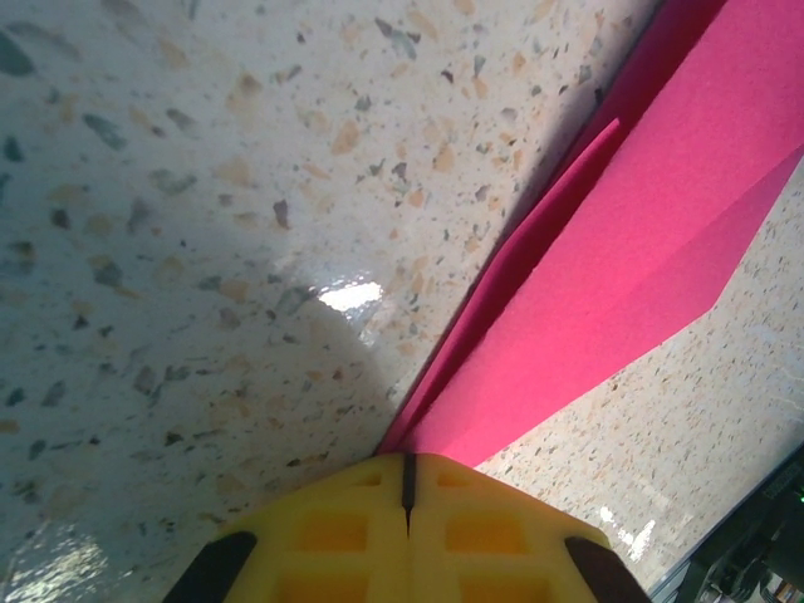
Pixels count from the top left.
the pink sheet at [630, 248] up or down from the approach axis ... up
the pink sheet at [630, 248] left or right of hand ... right
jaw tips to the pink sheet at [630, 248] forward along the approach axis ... 3.2 centimetres
